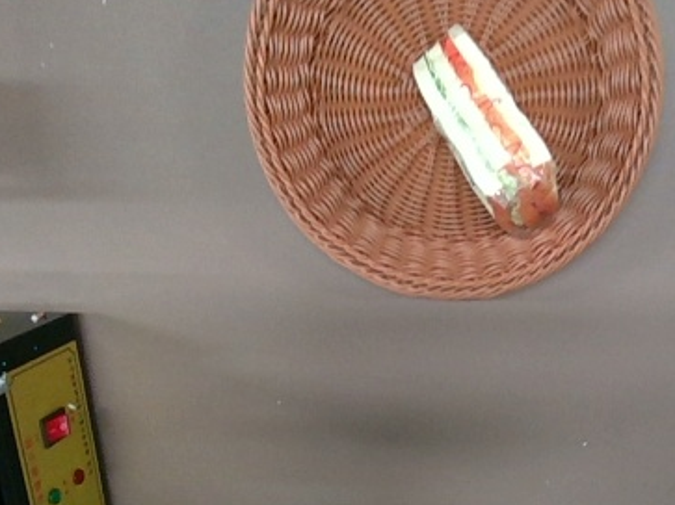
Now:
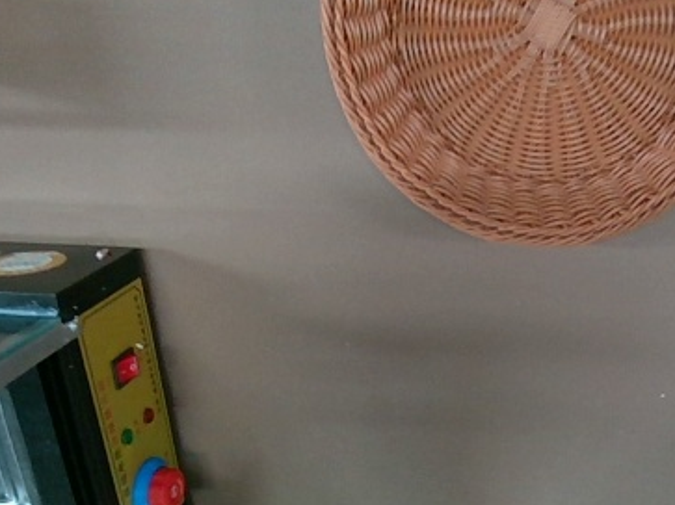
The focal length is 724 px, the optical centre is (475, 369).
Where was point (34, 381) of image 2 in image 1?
out of view
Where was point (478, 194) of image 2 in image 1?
[396, 252]
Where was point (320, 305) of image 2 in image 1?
[251, 364]
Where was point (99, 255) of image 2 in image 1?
[34, 318]
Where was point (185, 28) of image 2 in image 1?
[122, 108]
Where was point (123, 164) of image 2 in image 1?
[62, 232]
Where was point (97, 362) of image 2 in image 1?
[25, 420]
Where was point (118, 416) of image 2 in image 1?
[45, 475]
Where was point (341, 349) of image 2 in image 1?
[272, 407]
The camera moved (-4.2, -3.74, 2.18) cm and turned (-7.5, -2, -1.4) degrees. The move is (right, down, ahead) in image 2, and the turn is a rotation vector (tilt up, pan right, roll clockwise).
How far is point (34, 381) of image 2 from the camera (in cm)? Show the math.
Match in image 1: out of view, so can't triangulate
Estimated depth ~ 51.4 cm
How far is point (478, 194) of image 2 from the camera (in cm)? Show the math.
Match in image 1: (396, 252)
Lens distortion: small
With the camera's turn undone = (396, 252) rotated by (7.5, 2, 1.4) degrees = (424, 151)
Disparity in x = 424 - 478 = -54 px
Pixels from centre = 424 - 475 = -51 px
Depth = (focal length * move right - pixels from centre * move ahead) / disparity = (724 * (-4.2) - (-51) * 2.18) / (-54) = (-3040.8 - (-111.18)) / (-54) = -2929.62 / (-54) = 54.3 cm
